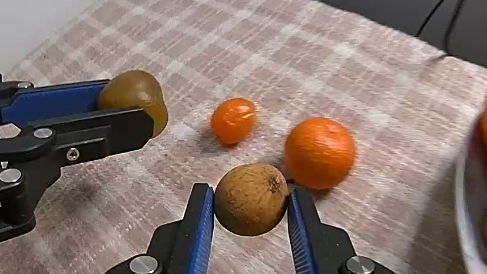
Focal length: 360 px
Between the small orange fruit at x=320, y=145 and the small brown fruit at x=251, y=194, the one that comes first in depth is the small brown fruit.
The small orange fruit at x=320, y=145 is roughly 3.5 cm across.
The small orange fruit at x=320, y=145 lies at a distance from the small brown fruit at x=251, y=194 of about 6.6 cm.
